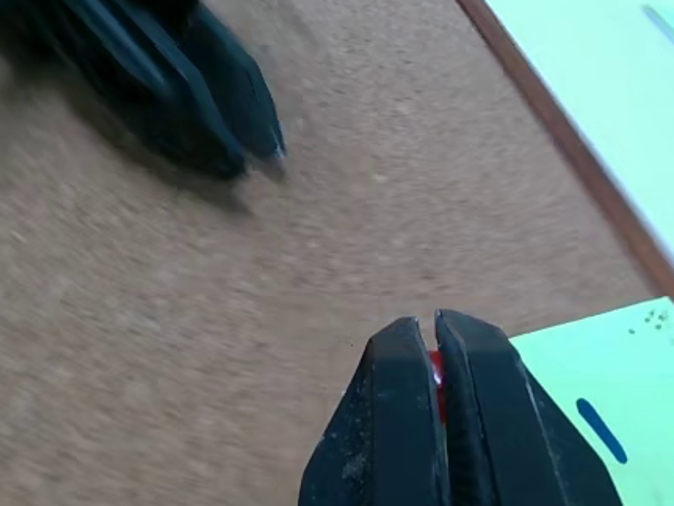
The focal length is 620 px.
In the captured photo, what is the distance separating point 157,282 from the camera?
0.544ft

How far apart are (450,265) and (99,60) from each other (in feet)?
0.41

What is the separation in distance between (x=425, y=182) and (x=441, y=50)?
0.302ft

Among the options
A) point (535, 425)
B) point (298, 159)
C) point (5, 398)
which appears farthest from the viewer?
point (298, 159)

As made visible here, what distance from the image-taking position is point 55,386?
14.1 cm

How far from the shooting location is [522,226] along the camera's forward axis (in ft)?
0.76

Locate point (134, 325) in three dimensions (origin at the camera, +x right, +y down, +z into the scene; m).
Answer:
(-0.050, 0.018, 0.156)

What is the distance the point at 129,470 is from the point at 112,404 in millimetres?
16

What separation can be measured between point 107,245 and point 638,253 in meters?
0.20

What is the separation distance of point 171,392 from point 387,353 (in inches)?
3.30

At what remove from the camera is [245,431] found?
14.8 centimetres

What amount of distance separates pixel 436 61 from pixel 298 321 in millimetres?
160

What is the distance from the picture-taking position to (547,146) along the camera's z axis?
26.9 cm

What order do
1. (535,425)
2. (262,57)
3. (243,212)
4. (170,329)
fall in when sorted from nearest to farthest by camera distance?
(535,425) → (170,329) → (243,212) → (262,57)

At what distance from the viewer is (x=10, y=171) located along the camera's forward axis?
17.3 cm

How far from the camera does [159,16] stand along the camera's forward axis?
194 mm

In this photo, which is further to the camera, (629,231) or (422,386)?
(629,231)

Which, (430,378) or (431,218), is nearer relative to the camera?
(430,378)

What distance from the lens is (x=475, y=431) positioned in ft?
0.23

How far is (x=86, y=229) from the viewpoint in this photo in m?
0.17

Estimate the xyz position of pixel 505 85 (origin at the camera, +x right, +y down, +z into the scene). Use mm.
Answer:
(79, -78, 287)

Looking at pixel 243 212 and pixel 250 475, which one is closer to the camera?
pixel 250 475

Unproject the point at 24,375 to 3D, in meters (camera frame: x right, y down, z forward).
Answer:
(-0.070, 0.027, 0.140)
